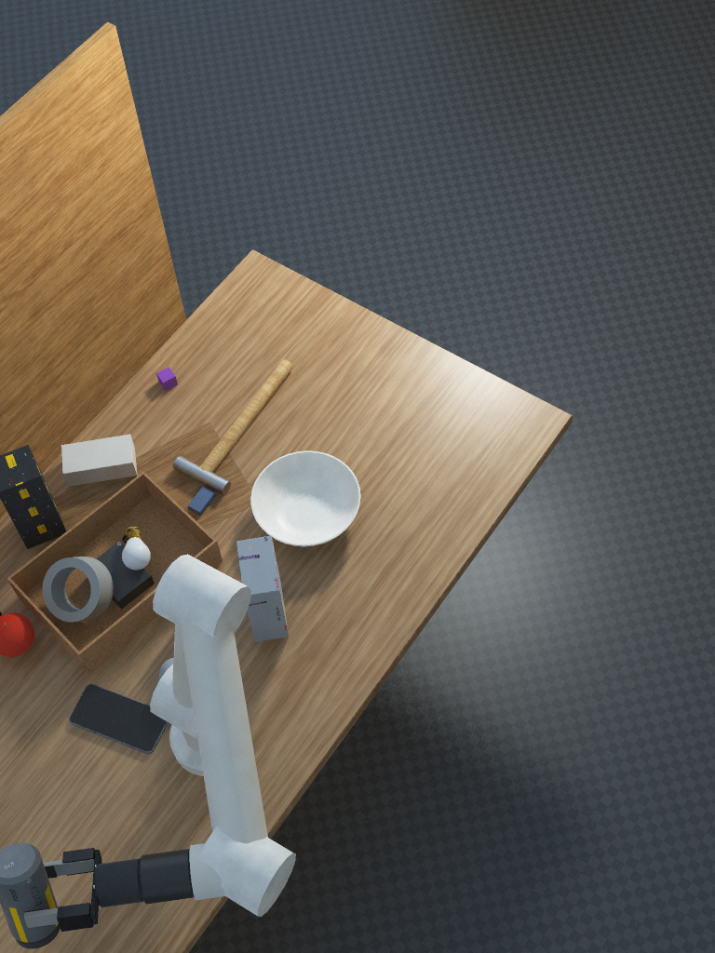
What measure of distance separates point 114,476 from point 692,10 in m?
2.523

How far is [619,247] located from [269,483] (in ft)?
4.999

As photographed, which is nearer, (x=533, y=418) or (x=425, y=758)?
(x=533, y=418)

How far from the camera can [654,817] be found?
8.820 feet

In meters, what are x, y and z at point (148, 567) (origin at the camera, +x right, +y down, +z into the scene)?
(-0.368, 0.160, 2.326)

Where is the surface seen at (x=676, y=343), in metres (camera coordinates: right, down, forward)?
(0.798, -0.332, 3.308)

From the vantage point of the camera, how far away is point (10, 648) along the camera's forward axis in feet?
7.222

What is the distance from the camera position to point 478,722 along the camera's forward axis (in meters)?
2.809

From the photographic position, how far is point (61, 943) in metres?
1.998

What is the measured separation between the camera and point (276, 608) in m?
2.150

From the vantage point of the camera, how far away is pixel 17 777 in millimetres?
2137

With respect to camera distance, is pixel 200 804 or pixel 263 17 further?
pixel 263 17

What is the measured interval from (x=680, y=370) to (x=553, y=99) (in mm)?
994

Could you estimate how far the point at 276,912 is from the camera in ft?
8.594

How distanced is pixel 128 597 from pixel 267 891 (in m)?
0.693

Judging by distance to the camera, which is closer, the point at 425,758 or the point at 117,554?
the point at 117,554

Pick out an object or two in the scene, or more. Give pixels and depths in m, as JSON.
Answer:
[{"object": "phone", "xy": [118, 718], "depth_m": 2.174}, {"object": "hammer", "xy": [232, 436], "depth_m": 2.438}]

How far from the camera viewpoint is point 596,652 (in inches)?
113.46
